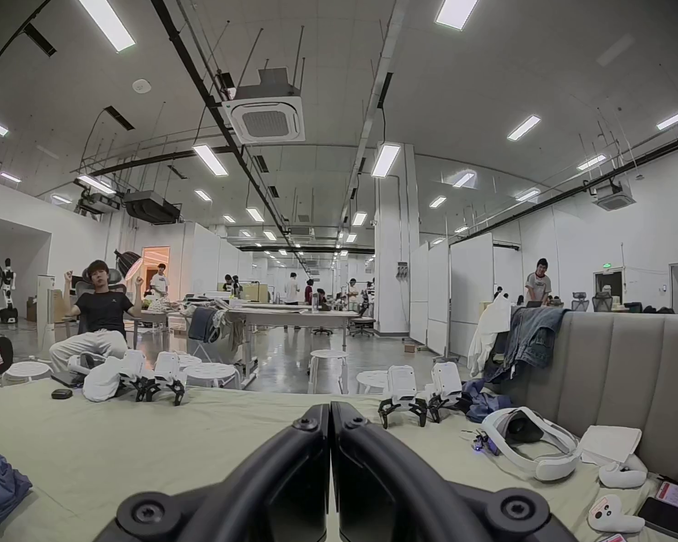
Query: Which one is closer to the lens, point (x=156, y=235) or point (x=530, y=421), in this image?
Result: point (x=530, y=421)
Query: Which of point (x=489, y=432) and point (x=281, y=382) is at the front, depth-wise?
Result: point (x=489, y=432)
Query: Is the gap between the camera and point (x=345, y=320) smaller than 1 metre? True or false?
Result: False
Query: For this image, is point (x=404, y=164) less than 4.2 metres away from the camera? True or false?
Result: False
